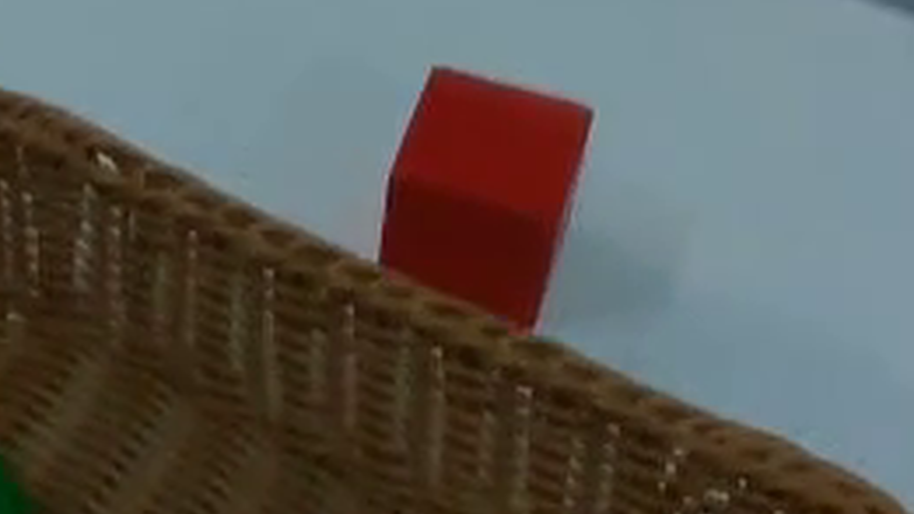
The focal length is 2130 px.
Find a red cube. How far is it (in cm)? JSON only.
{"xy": [488, 152], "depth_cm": 60.1}
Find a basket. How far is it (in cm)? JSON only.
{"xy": [232, 410], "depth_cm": 58.5}
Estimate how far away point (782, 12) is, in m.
0.718
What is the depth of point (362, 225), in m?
0.643
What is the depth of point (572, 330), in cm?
62.2
